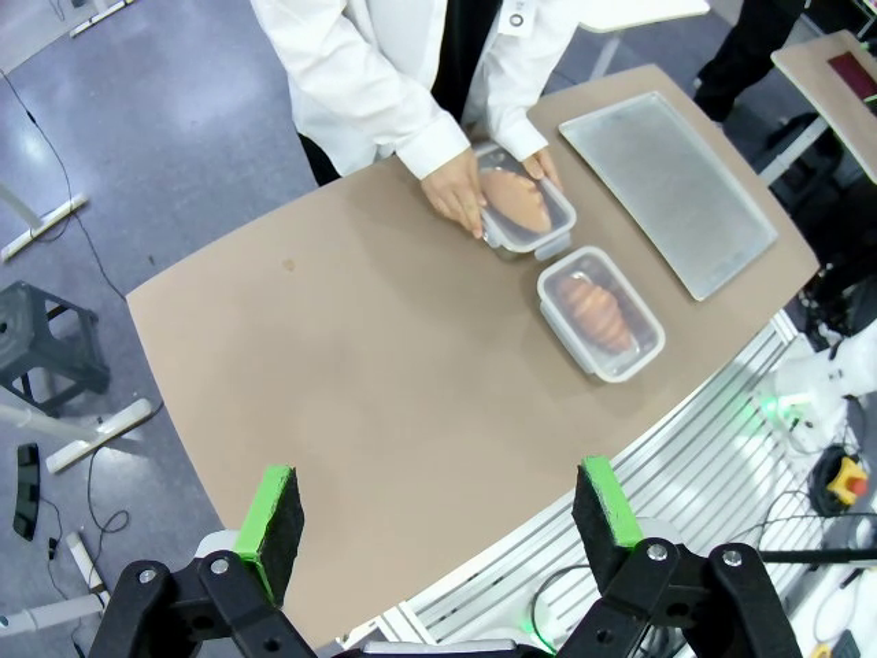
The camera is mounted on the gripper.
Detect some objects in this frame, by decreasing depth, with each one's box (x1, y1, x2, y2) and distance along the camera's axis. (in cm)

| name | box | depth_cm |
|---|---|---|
| gray plastic stool | [0, 281, 110, 415] | 100.3 |
| white rectangular tray | [560, 92, 777, 300] | 84.5 |
| croissant | [480, 169, 552, 233] | 71.6 |
| croissant | [559, 278, 633, 352] | 69.8 |

